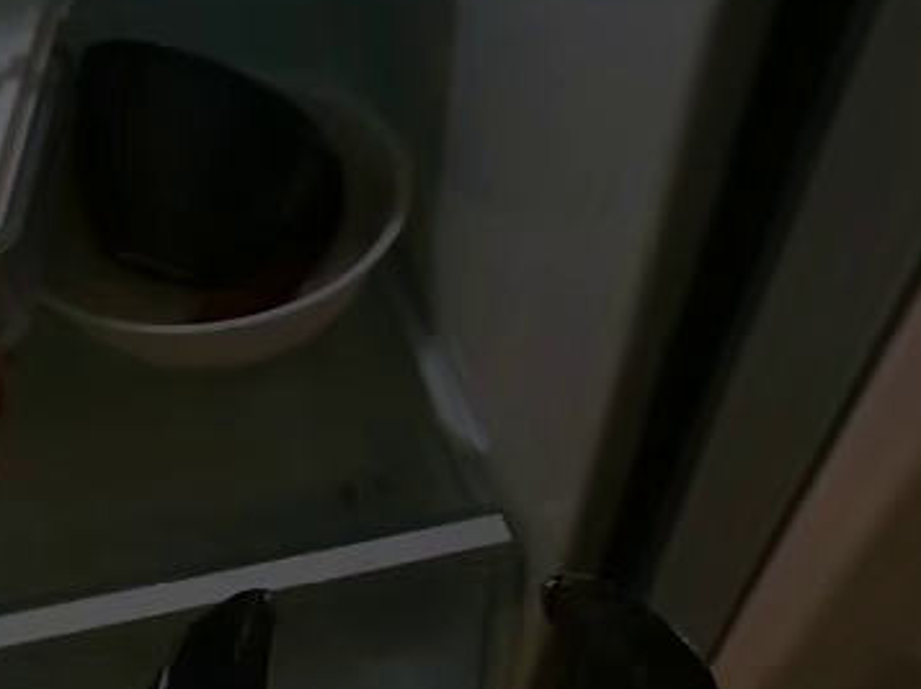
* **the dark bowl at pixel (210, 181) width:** 93 mm
